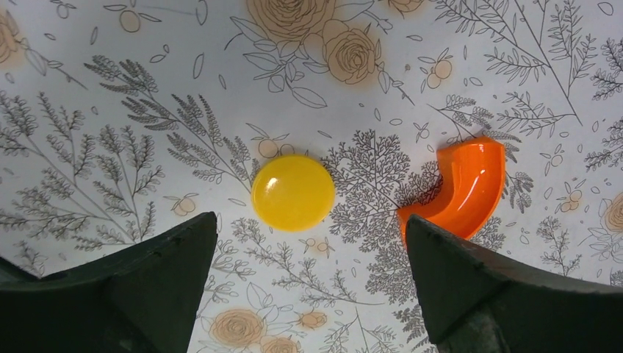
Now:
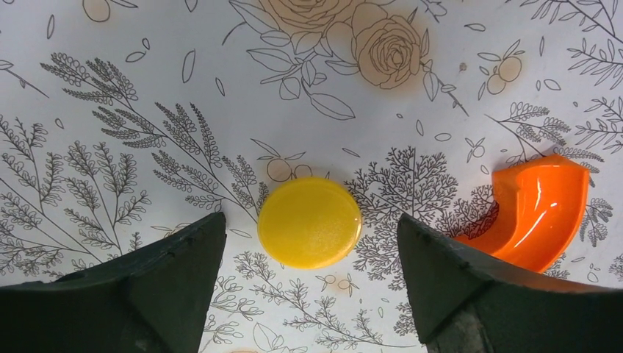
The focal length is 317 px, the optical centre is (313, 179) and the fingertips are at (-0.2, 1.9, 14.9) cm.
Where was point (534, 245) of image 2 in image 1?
[470, 209]
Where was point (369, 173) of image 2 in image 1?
[340, 151]
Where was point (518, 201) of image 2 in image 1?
[457, 174]
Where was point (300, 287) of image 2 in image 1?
[286, 249]
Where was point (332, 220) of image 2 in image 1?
[311, 191]
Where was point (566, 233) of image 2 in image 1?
[493, 199]
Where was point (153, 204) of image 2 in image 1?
[166, 177]
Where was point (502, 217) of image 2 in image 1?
[446, 187]
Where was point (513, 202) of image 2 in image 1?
[454, 175]
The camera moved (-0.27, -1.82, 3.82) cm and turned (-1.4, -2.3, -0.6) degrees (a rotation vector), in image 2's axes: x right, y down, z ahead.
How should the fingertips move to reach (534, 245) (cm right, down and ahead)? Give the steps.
Same point in image 1: (470, 209)
Lens distortion: small
With the camera's turn undone = (470, 209) rotated by (1.4, 2.3, 0.6) degrees = (486, 203)
Shift in x = 486 - 534 = -48 px
Pixels from centre = 486 - 313 = 173 px
Depth = (focal length * move right - pixels from centre * move ahead) / shift = (317 * (-0.27) - 173 * 3.82) / (-48) = (-85.59 - 660.86) / (-48) = -746.45 / (-48) = 15.6 cm
Right of the camera = (x - centre x) * depth / focal length = (534 - 313) * 15.6 / 317 = 10.9 cm
Down from the camera = (y - centre y) * depth / focal length = (245 - 179) * 15.6 / 317 = 3.2 cm
Offset = (right, down, depth) - fingertips = (10.9, 3.2, 15.6) - (-0.2, 1.9, 14.9) = (11.1, 1.3, 0.7) cm
If I closed now, would that point be between the fingertips? no
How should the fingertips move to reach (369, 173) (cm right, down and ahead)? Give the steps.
Same point in image 1: (340, 151)
Lens distortion: small
With the camera's turn undone = (340, 151) rotated by (1.4, 2.3, 0.6) degrees = (353, 143)
Shift in y = 143 - 173 = -30 px
Pixels from centre = 143 - 179 = -36 px
Depth = (focal length * move down - pixels from centre * move ahead) / shift = (317 * (-1.82) - (-36) * 3.82) / (-30) = (-576.94 - (-137.52)) / (-30) = -439.42 / (-30) = 14.6 cm
Right of the camera = (x - centre x) * depth / focal length = (369 - 313) * 14.6 / 317 = 2.6 cm
Down from the camera = (y - centre y) * depth / focal length = (173 - 179) * 14.6 / 317 = -0.3 cm
Offset = (right, down, depth) - fingertips = (2.6, -0.3, 14.6) - (-0.2, 1.9, 14.9) = (2.8, -2.2, -0.3) cm
If I closed now, would that point be between the fingertips? maybe
